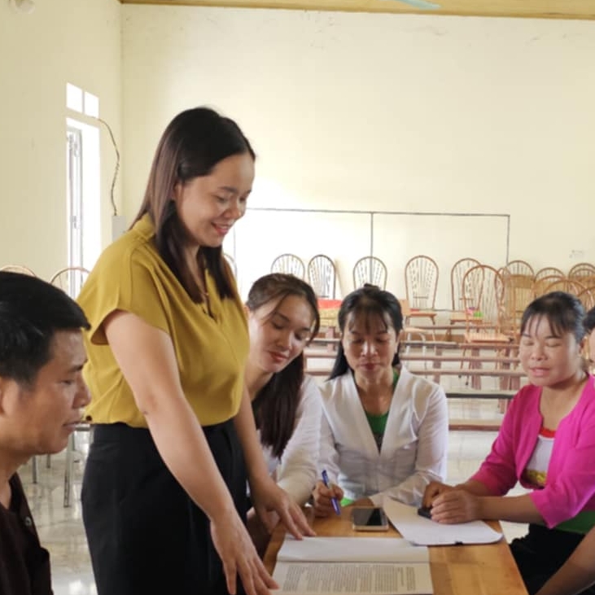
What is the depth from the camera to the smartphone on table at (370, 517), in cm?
192.8
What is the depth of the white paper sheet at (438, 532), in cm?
185.8
